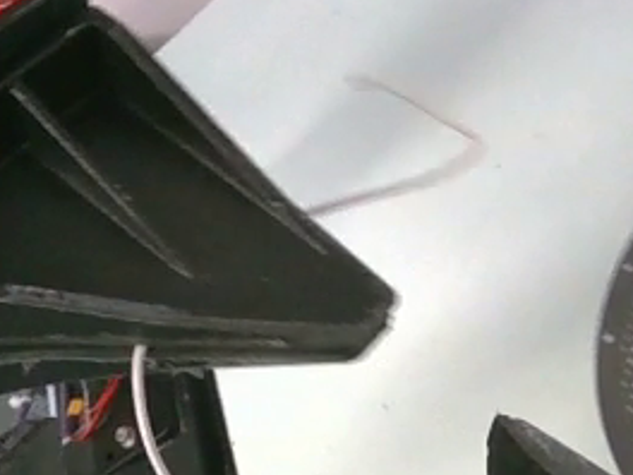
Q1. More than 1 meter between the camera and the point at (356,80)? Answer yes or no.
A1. No

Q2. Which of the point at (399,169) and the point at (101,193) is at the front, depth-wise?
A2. point at (101,193)

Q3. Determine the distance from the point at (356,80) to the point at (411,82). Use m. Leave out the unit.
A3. 0.05

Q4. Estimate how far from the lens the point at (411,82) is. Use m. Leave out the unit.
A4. 0.59

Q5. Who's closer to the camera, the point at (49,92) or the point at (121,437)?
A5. point at (49,92)

